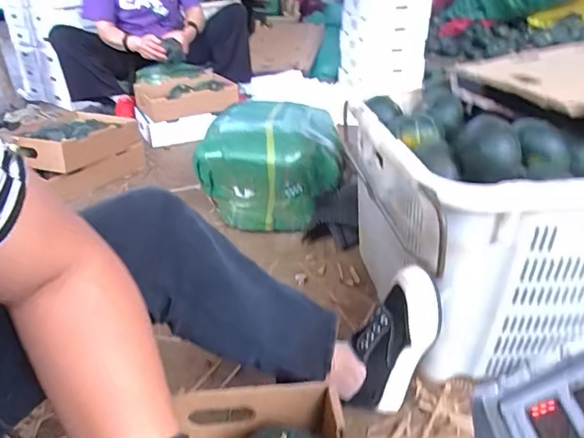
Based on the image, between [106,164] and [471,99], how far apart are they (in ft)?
3.390

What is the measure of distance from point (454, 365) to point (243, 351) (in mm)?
352

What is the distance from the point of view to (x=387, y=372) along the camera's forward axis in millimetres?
664

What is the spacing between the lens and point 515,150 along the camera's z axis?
58.5cm

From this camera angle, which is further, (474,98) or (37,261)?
(474,98)

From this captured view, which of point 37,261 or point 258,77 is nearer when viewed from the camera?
point 37,261

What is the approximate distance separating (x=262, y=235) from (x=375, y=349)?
495 millimetres

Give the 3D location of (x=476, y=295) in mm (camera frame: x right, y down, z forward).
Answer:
(254, 106, 656)

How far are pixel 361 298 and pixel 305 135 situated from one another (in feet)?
1.246

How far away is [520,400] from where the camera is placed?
33.6cm

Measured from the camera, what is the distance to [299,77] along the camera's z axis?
7.225 ft

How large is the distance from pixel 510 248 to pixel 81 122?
1.247 meters

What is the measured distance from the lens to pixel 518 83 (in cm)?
81.0

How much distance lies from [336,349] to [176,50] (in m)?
1.468

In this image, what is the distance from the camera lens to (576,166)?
685mm

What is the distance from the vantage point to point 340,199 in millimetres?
1097

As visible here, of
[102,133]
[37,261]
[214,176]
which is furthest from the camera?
[102,133]

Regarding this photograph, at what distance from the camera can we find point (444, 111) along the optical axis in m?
0.798

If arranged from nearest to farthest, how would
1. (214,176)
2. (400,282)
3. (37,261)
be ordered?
1. (37,261)
2. (400,282)
3. (214,176)

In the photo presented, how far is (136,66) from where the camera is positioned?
1852mm

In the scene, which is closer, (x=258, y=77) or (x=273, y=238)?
(x=273, y=238)

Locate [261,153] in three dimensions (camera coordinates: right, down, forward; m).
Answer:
(-0.068, -0.143, 1.014)

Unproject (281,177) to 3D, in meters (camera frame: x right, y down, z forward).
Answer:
(-0.023, -0.091, 1.031)
